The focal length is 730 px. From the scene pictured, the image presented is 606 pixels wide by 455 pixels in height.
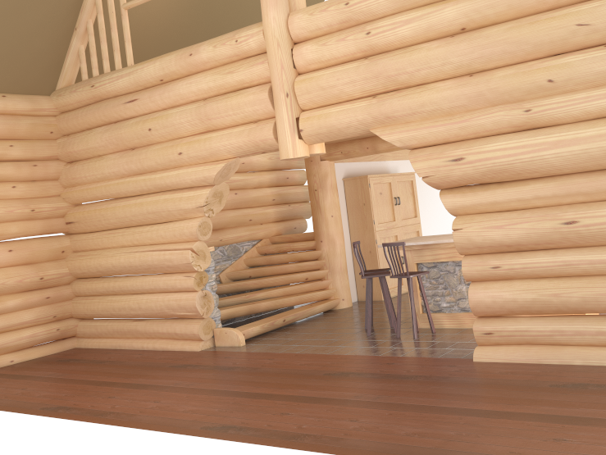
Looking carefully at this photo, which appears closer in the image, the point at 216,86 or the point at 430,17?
the point at 430,17

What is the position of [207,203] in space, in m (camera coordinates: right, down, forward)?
(-1.40, -0.35, 10.81)

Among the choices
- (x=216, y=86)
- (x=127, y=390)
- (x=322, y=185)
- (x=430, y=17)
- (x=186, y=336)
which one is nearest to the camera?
(x=430, y=17)

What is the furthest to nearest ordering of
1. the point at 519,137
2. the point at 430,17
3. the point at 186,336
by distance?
the point at 186,336
the point at 430,17
the point at 519,137

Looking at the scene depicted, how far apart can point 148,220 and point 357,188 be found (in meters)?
4.26

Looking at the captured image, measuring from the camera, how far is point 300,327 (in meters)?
11.9

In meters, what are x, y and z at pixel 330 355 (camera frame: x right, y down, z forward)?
(0.36, 1.65, 9.42)

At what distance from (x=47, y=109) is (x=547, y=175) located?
874 cm

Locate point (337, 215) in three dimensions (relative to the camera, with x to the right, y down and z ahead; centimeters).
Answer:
(64, -23, 1356)

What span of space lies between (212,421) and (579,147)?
450 centimetres

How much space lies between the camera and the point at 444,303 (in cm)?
1032

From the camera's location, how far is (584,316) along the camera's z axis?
24.5ft

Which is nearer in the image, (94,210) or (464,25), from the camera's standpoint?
(464,25)

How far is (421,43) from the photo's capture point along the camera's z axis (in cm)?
839

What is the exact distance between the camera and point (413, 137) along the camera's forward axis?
8430mm

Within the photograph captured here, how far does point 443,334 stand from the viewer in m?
9.81

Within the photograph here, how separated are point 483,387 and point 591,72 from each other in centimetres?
328

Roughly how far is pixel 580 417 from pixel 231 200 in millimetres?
8625

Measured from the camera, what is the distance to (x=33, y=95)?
12.5 meters

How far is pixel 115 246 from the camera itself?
12.2 meters

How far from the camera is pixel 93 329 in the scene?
12.6 metres

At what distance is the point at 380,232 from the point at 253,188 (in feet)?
8.42
